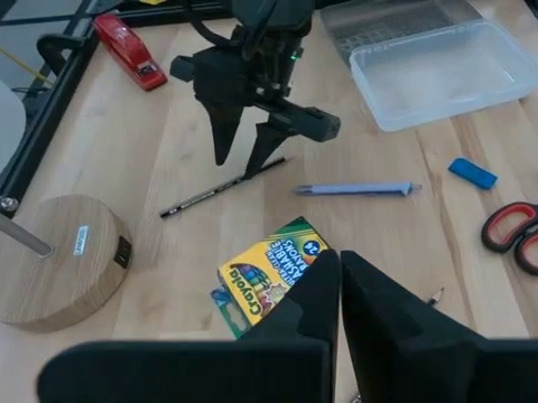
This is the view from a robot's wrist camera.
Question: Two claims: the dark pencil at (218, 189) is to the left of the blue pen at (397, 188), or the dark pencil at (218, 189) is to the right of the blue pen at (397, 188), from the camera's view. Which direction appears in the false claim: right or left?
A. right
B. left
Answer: A

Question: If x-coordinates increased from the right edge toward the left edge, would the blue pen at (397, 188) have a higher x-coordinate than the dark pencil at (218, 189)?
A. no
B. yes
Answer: A

